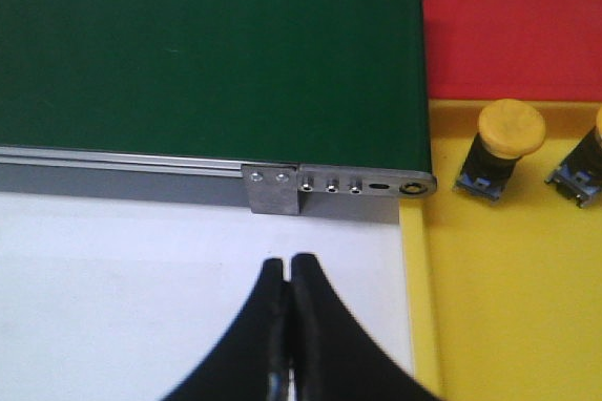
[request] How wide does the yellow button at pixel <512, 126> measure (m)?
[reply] 0.037 m
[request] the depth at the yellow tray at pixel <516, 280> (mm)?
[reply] 331 mm
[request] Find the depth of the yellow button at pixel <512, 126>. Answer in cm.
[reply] 30.0 cm
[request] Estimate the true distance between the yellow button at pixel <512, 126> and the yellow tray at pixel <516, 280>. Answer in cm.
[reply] 10.3 cm
